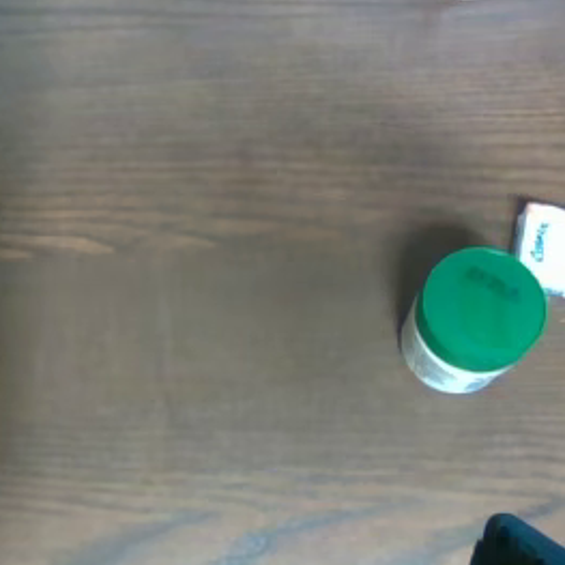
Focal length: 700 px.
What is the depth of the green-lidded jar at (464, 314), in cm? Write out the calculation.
Physical span ≈ 6.2 cm
Edge pixels: (428, 279), (514, 364)
Span in the image = √((514 - 428)² + (364 - 279)²) = 121 px
Depth = focal length · physical span / span in the image = 700 · 6.2 / 121 = 35.9 cm
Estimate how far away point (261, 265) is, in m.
0.48
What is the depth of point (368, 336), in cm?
46.0
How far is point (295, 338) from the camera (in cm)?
46.5
